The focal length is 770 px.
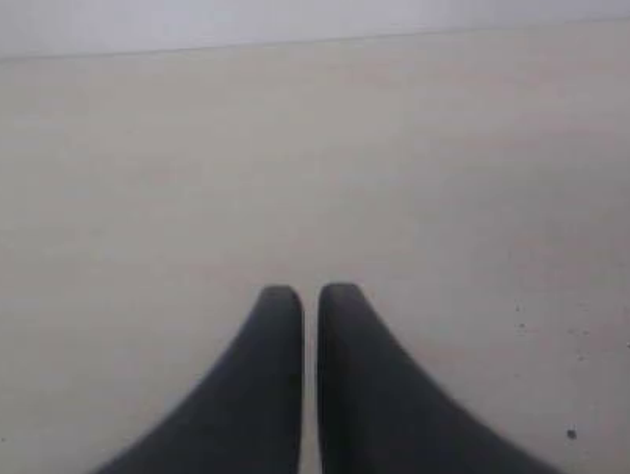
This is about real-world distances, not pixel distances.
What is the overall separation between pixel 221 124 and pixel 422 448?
466 mm

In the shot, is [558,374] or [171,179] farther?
[171,179]

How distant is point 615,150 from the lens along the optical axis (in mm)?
479

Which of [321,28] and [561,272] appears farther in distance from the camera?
[321,28]

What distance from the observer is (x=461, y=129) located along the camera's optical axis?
507 millimetres

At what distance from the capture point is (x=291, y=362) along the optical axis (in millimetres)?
93

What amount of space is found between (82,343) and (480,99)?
32.4 cm

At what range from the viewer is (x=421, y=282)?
38.5cm

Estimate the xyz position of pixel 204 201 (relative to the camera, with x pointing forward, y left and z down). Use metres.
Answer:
(0.448, 0.065, -0.021)

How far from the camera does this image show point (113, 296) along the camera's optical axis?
383mm

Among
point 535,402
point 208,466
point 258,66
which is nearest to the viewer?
point 208,466

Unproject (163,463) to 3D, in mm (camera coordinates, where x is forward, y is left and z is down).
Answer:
(69, 13, 19)

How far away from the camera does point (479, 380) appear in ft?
1.097

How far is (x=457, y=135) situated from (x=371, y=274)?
0.154 meters

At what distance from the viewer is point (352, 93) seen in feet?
1.816

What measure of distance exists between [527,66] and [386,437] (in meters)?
0.549

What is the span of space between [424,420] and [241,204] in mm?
371

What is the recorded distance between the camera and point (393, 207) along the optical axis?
437mm

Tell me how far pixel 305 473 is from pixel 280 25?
400 mm

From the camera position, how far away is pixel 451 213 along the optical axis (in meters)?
0.430

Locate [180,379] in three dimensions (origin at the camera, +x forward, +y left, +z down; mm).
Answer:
(340, 58, 61)

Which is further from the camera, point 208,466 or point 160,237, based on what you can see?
point 160,237

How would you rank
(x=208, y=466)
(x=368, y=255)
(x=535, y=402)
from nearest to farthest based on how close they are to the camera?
1. (x=208, y=466)
2. (x=535, y=402)
3. (x=368, y=255)
